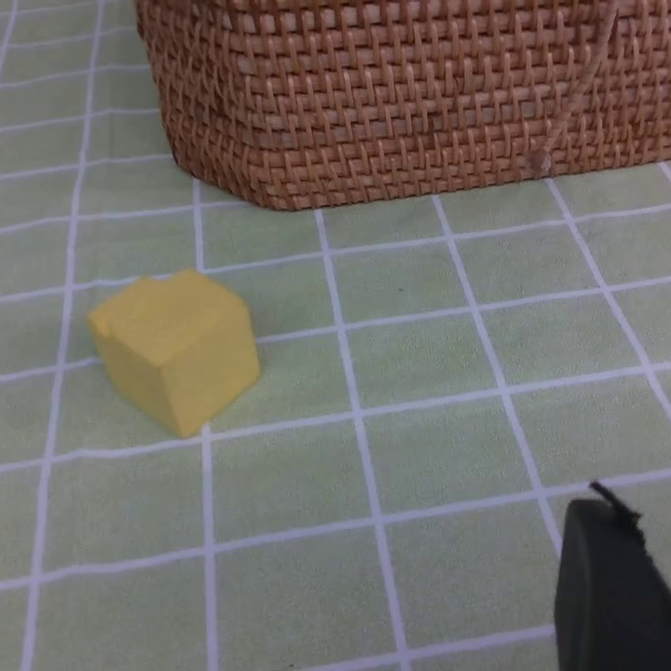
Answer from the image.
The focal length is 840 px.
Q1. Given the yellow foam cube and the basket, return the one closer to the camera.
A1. the yellow foam cube

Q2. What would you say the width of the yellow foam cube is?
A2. 1.9 inches

